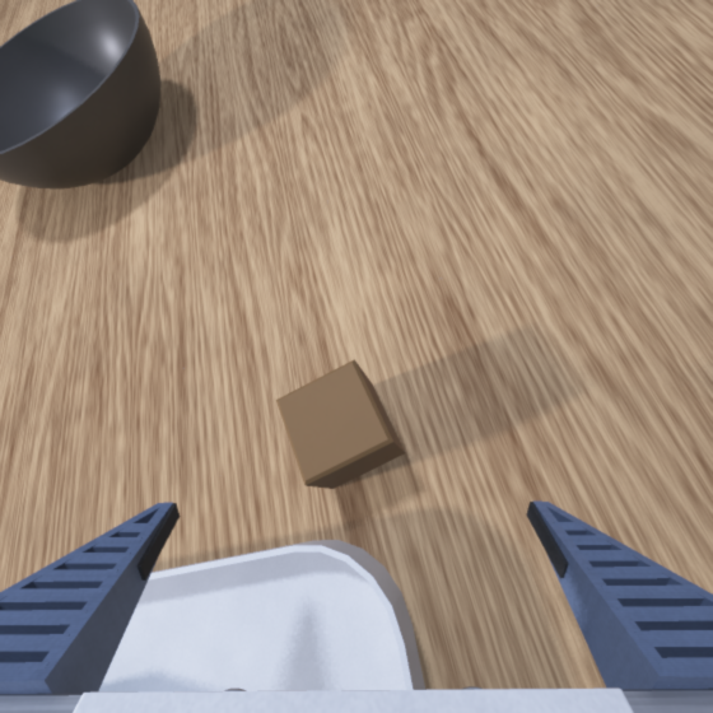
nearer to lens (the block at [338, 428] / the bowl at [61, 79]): The block.
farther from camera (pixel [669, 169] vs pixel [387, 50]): Pixel [387, 50].
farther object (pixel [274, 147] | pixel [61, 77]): Pixel [61, 77].
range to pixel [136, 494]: 20.0 cm.
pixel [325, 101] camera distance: 28.2 cm.
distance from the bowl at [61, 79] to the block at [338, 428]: 43.5 cm.
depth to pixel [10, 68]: 32.1 cm.
